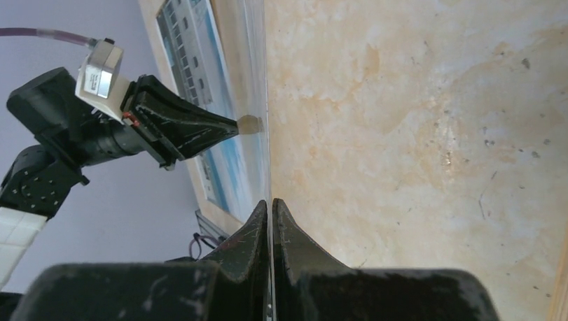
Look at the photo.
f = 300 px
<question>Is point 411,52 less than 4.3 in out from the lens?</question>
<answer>no</answer>
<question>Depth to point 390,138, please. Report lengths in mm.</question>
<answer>211</answer>
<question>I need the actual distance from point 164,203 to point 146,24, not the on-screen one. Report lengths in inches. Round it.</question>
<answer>18</answer>
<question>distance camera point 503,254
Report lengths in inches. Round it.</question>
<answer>7</answer>
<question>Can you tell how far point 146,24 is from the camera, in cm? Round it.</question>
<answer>71</answer>
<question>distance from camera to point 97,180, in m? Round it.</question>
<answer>0.75</answer>
